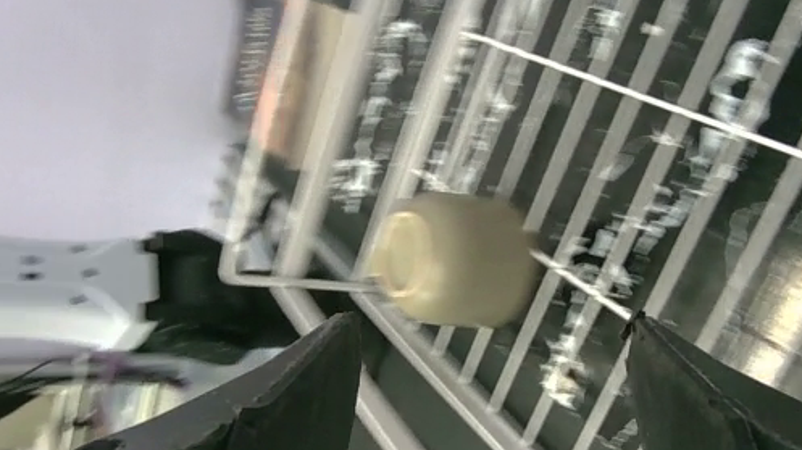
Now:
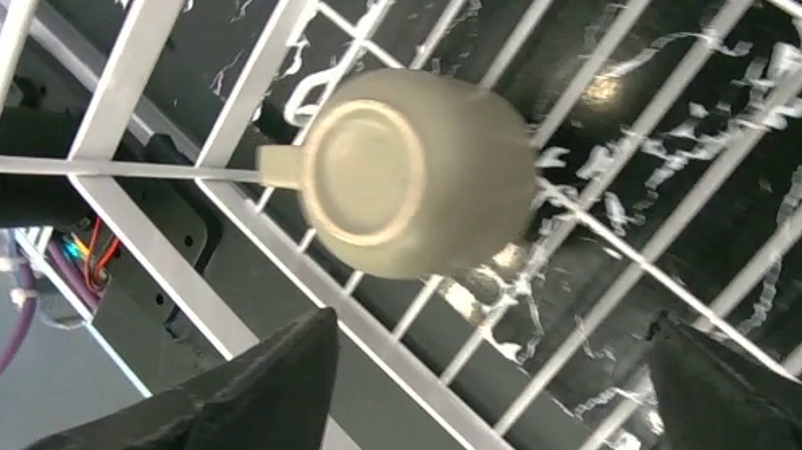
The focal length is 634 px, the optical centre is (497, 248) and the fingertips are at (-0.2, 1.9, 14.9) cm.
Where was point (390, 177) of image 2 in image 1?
[414, 253]
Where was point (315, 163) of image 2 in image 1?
[386, 255]
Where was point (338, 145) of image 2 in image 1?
[392, 241]
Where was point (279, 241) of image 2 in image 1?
[419, 346]
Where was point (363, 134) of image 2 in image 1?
[403, 231]
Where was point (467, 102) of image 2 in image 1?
[471, 206]
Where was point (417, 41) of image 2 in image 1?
[493, 184]
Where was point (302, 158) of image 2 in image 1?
[381, 254]
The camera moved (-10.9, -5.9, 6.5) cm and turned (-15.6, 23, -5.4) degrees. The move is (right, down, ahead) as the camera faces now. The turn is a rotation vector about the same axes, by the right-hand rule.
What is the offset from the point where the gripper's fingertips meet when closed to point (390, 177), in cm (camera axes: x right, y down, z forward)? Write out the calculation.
Same point in image 1: (414, 253)
Lens distortion: small
With the camera's turn undone = (414, 253) rotated by (15.6, -23, 5.4) degrees = (122, 37)
Disparity in x = 122 - 390 = -268 px
Pixels from centre = 122 - 497 = -375 px
Depth = (focal length · move right - pixels from centre · move ahead) / disparity = (634 · (-10.9) - (-375) · 6.5) / (-268) = (-6910.6 - (-2437.5)) / (-268) = -4473.1 / (-268) = 16.7 cm
Right of the camera = (x - centre x) · depth / focal length = (390 - 497) · 16.7 / 634 = -2.8 cm
Down from the camera = (y - centre y) · depth / focal length = (177 - 248) · 16.7 / 634 = -1.9 cm
Offset = (right, down, depth) - fingertips = (-2.8, -1.9, 16.7) - (-0.2, 1.9, 14.9) = (-2.6, -3.8, 1.8) cm
Between the fingers? no
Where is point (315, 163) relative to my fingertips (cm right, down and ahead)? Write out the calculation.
Same point in image 1: (386, 255)
Lens distortion: small
With the camera's turn undone = (386, 255) rotated by (15.6, -23, 5.4) degrees = (82, 34)
Disparity in x = 82 - 315 = -233 px
Pixels from centre = 82 - 497 = -415 px
Depth = (focal length · move right - pixels from centre · move ahead) / disparity = (634 · (-10.9) - (-415) · 6.5) / (-233) = (-6910.6 - (-2697.5)) / (-233) = -4213.1 / (-233) = 18.1 cm
Right of the camera = (x - centre x) · depth / focal length = (315 - 497) · 18.1 / 634 = -5.2 cm
Down from the camera = (y - centre y) · depth / focal length = (163 - 248) · 18.1 / 634 = -2.4 cm
Offset = (right, down, depth) - fingertips = (-5.2, -2.4, 18.1) - (-0.2, 1.9, 14.9) = (-5.0, -4.3, 3.2) cm
Between the fingers? no
